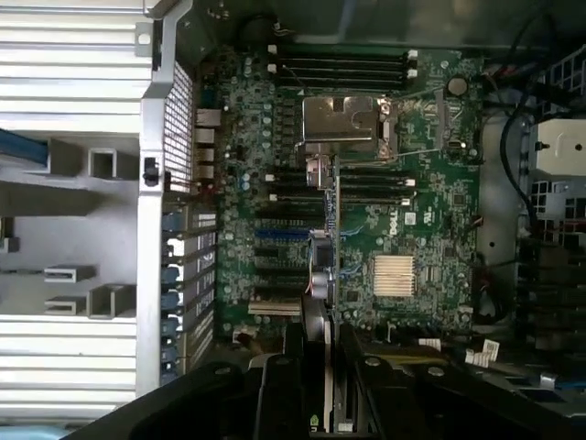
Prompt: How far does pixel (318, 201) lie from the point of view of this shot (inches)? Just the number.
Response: 15.4

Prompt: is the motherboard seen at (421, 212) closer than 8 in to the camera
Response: Nope.

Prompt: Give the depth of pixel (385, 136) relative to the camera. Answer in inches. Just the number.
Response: 15.1

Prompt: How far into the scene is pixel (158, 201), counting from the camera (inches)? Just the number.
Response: 9.6

